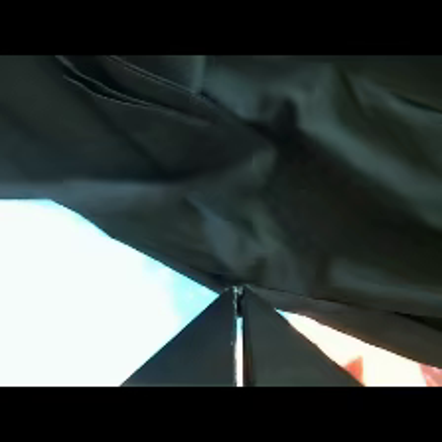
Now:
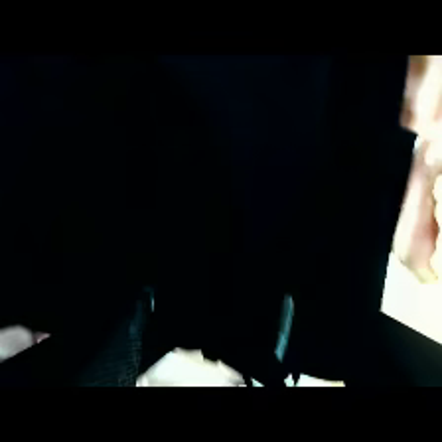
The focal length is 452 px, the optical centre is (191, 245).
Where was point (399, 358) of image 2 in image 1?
on the gripper
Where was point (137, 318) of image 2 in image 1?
on the gripper
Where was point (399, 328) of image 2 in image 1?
on the gripper
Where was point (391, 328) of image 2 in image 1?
on the gripper
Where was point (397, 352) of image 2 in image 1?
on the gripper
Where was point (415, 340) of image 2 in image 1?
on the gripper
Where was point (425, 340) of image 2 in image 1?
on the gripper
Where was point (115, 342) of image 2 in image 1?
on the gripper
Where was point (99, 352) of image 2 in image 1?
on the gripper
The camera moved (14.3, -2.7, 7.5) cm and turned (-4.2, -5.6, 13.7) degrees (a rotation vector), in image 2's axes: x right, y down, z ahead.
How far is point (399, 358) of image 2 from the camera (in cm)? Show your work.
In image 1: it moves with the camera, so can't triangulate
Depth by eye: about 11.4 cm
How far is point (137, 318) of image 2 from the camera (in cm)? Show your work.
In image 1: it moves with the camera, so can't triangulate
Depth by eye: about 14.9 cm
